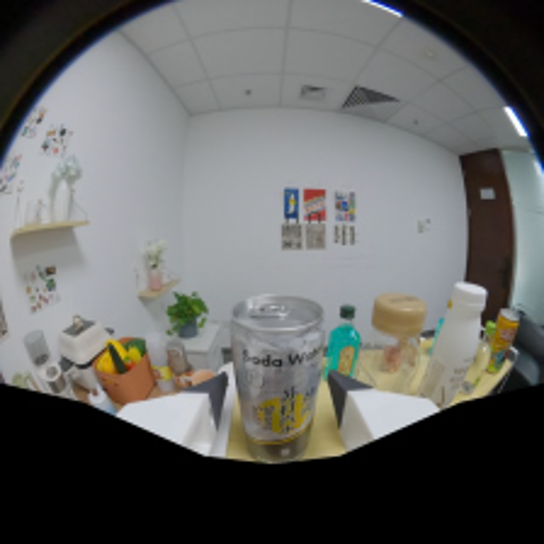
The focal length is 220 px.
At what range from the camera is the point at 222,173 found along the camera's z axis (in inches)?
69.80

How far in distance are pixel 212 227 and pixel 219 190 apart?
0.35 metres

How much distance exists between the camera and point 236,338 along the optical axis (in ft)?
0.34

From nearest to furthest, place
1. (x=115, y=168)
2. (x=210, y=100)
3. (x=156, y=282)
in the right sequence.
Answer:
1. (x=115, y=168)
2. (x=156, y=282)
3. (x=210, y=100)

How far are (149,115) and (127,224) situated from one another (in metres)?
0.80

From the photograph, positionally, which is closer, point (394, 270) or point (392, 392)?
point (392, 392)

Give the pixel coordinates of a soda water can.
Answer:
[278,377]

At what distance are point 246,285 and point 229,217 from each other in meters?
0.65

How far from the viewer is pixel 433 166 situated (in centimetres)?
176.4

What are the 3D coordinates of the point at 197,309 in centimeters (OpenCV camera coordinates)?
(-47.5, 23.1, 129.0)

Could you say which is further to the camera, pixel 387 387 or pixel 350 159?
pixel 350 159

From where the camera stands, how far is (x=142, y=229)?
45.40 inches

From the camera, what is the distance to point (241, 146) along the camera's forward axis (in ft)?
5.66

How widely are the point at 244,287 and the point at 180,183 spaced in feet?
3.83

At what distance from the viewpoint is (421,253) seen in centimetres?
195.8

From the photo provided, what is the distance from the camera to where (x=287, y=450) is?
4.54 inches

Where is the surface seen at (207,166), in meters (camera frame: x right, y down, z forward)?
(-0.607, -1.010, 1.753)

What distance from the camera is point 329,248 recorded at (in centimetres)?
192.6
